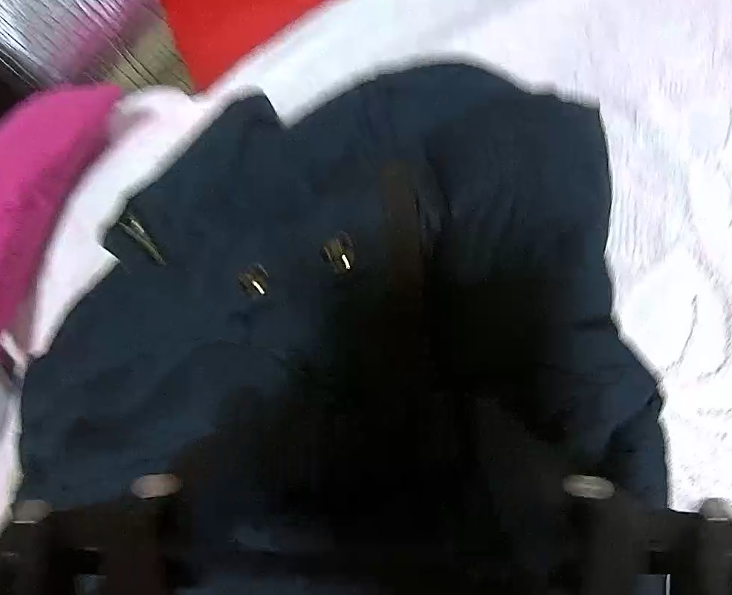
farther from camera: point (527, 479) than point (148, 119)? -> No.
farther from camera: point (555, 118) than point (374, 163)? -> No.
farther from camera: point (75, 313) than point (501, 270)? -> Yes.
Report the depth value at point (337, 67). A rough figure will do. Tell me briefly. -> 0.35 m or so.
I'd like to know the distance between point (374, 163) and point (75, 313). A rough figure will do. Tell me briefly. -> roughly 0.31 m
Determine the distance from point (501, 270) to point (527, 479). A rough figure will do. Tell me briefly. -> Best guess: 0.08 m.
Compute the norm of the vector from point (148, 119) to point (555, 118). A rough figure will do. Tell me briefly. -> About 0.50 m, straight-line.
